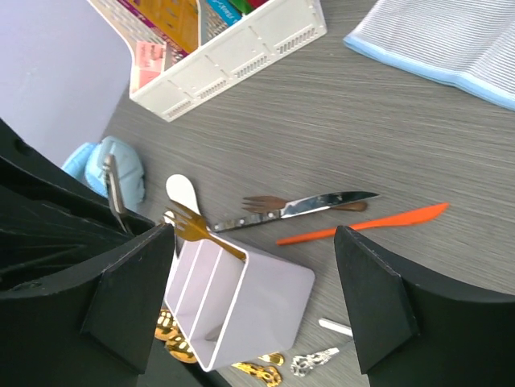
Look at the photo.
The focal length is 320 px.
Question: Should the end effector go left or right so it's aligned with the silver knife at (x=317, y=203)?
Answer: Measured against the claw, the silver knife at (x=317, y=203) lies right.

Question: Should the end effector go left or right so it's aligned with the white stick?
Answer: Measured against the claw, the white stick lies right.

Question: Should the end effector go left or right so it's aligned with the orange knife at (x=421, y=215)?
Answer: Measured against the claw, the orange knife at (x=421, y=215) lies right.

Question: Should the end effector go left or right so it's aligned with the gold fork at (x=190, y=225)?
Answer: Measured against the claw, the gold fork at (x=190, y=225) lies left.

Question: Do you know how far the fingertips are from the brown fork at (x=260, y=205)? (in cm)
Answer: The gap from the gripper tips to the brown fork at (x=260, y=205) is around 26.8 cm.

